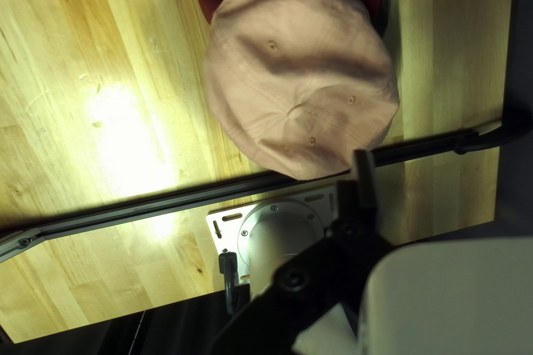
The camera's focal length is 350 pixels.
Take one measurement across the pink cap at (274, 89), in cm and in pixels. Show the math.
Physical size ≈ 17.6 cm
Endpoints: (206, 89), (396, 89)
Size in the image = 396 − 206 = 190 px
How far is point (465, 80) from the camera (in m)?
0.489
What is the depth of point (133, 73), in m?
0.401
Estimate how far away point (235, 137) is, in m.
0.336
